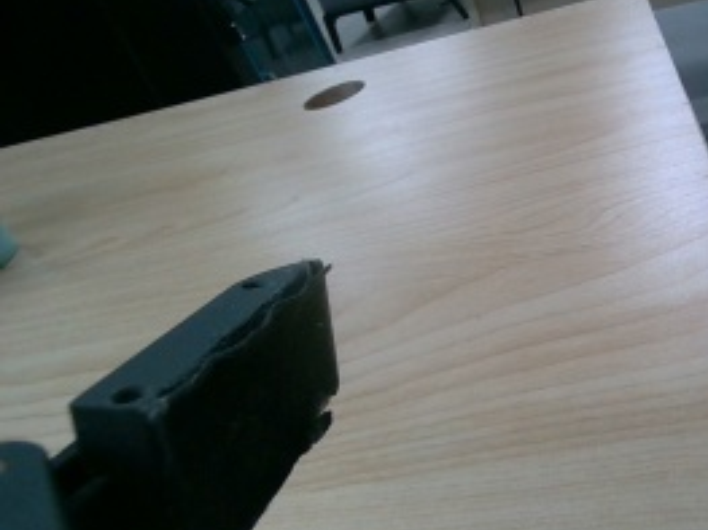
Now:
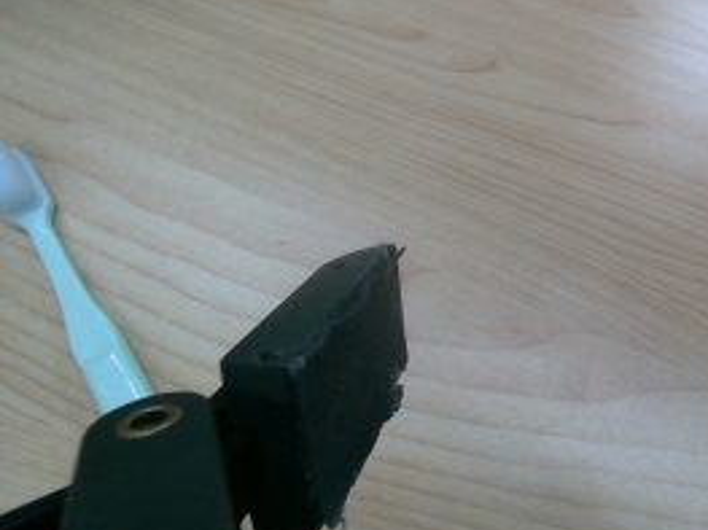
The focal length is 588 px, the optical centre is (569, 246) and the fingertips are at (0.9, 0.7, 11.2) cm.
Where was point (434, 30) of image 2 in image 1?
[254, 203]
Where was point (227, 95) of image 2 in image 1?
[99, 300]
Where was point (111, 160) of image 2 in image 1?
[9, 370]
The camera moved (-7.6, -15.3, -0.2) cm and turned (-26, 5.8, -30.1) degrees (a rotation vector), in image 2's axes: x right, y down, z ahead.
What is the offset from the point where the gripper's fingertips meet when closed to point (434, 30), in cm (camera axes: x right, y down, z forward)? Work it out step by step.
Match in image 1: (254, 203)
Lens distortion: small
With the camera's turn undone = (254, 203) rotated by (26, -5.8, 30.1) degrees = (255, -334)
Shift in y = -334 - 30 = -364 px
Pixels from centre = -334 - 246 = -580 px
Depth = (focal length * move down - pixels from centre * move ahead) / shift = (588 * (-15.3) - (-580) * (-0.2)) / (-364) = (-8996.4 - 116) / (-364) = -9112.4 / (-364) = 25.0 cm
Right of the camera = (x - centre x) * depth / focal length = (434 - 569) * 25.0 / 588 = -5.7 cm
Down from the camera = (y - centre y) * depth / focal length = (30 - 246) * 25.0 / 588 = -9.2 cm
From the fingertips = (right, down, depth) - fingertips = (-5.7, -9.2, 25.0) - (0.9, 0.7, 11.2) = (-6.6, -9.9, 13.8) cm
Would closing now pinch that exact spot? no
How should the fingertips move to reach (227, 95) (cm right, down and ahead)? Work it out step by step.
Match in image 1: (99, 300)
Lens distortion: small
With the camera's turn undone = (99, 300) rotated by (26, -5.8, 30.1) degrees = (21, -323)
Shift in y = -323 - 95 = -418 px
Pixels from centre = -323 - 246 = -569 px
Depth = (focal length * move down - pixels from centre * move ahead) / shift = (588 * (-15.3) - (-569) * (-0.2)) / (-418) = (-8996.4 - 113.8) / (-418) = -9110.2 / (-418) = 21.8 cm
Right of the camera: about -12.8 cm
Down from the camera: about -5.7 cm
From the fingertips = (right, down, depth) - fingertips = (-12.8, -5.7, 21.8) - (0.9, 0.7, 11.2) = (-13.7, -6.4, 10.6) cm
Would closing now pinch that exact spot? no
